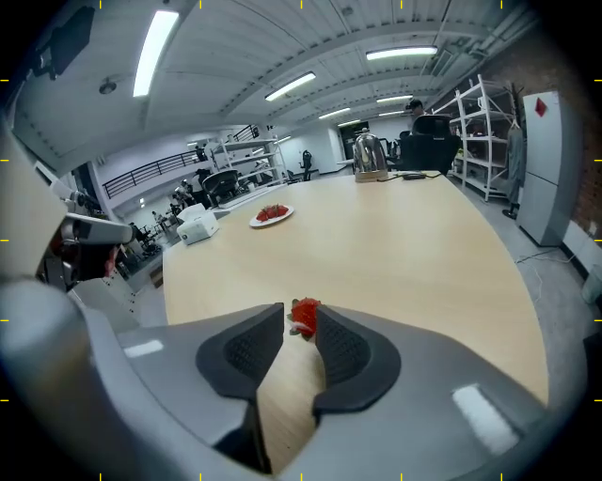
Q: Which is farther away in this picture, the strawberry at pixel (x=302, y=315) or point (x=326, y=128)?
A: point (x=326, y=128)
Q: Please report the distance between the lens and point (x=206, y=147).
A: 5.1 m
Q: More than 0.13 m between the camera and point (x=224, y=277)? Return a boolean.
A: true
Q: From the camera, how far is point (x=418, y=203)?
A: 0.3 m
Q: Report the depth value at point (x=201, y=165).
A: 5.9 m
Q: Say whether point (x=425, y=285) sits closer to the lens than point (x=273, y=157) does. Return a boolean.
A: true
